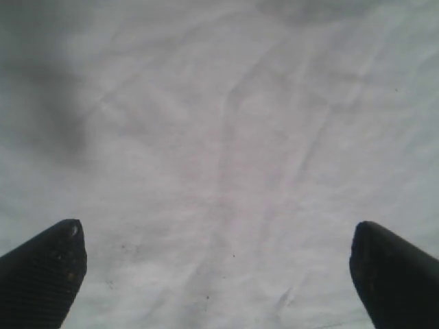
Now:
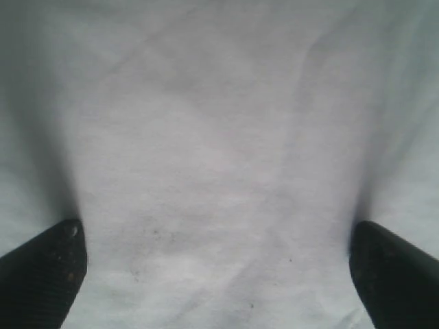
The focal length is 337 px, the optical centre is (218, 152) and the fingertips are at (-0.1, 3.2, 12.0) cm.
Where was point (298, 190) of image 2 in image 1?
[233, 200]
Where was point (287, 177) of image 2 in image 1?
[224, 191]
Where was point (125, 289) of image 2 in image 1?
[102, 297]
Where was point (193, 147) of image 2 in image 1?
[147, 175]
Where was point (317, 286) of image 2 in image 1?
[257, 274]
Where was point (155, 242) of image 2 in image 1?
[124, 255]
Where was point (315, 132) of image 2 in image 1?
[240, 155]
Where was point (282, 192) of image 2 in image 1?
[221, 203]
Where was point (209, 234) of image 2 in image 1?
[167, 243]
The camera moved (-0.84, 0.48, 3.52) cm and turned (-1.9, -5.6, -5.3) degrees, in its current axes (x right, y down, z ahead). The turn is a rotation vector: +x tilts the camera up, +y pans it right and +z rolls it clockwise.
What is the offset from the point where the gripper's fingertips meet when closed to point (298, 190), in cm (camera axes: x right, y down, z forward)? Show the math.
Same point in image 1: (233, 200)
Lens distortion: small
Corrected for the turn = (233, 200) rotated by (1.9, 5.6, 5.3) degrees = (262, 192)
Shift in x = 262 - 298 = -36 px
Pixels from centre = 262 - 218 = 44 px
Depth = (focal length * move right - pixels from centre * move ahead) / shift = (337 * (-0.84) - 44 * 3.52) / (-36) = (-283.08 - 154.88) / (-36) = -437.96 / (-36) = 12.2 cm
Right of the camera = (x - centre x) * depth / focal length = (298 - 218) * 12.2 / 337 = 2.9 cm
Down from the camera = (y - centre y) * depth / focal length = (190 - 152) * 12.2 / 337 = 1.4 cm
From the fingertips = (right, down, depth) - fingertips = (2.9, 1.4, 12.2) - (-0.1, 3.2, 12.0) = (3.0, -1.8, 0.2) cm
Would the fingertips close on that exact spot? maybe
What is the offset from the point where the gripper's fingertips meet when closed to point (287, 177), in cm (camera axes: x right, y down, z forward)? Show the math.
Same point in image 1: (224, 191)
Lens distortion: small
Corrected for the turn = (224, 191) rotated by (1.9, 5.6, 5.3) degrees = (254, 182)
Shift in x = 254 - 287 = -33 px
Pixels from centre = 254 - 218 = 36 px
Depth = (focal length * move right - pixels from centre * move ahead) / shift = (337 * (-0.84) - 36 * 3.52) / (-33) = (-283.08 - 126.72) / (-33) = -409.8 / (-33) = 12.4 cm
Right of the camera = (x - centre x) * depth / focal length = (287 - 218) * 12.4 / 337 = 2.5 cm
Down from the camera = (y - centre y) * depth / focal length = (177 - 152) * 12.4 / 337 = 0.9 cm
From the fingertips = (right, down, depth) - fingertips = (2.5, 0.9, 12.4) - (-0.1, 3.2, 12.0) = (2.6, -2.3, 0.4) cm
Would the fingertips close on that exact spot? no
